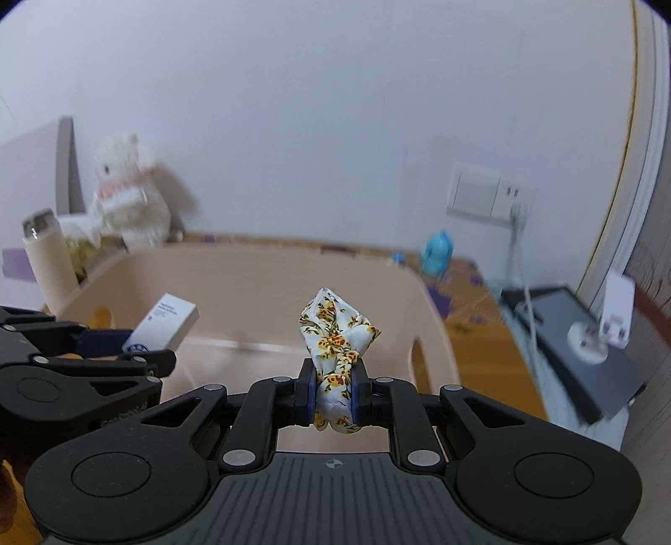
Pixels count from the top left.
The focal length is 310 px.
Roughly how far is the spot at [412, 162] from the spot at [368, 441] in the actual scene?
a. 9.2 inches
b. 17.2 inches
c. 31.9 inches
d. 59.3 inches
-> b
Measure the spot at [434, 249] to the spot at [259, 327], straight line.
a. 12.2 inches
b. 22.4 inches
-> a
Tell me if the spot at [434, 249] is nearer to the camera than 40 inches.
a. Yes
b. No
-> a
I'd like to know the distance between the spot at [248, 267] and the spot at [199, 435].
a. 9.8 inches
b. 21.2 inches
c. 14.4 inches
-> a
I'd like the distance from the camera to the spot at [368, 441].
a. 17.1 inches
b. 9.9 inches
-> b
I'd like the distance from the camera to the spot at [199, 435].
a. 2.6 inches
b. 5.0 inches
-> a
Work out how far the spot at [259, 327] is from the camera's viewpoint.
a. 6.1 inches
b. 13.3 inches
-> b
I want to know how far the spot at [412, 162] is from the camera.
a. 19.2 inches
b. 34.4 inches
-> a
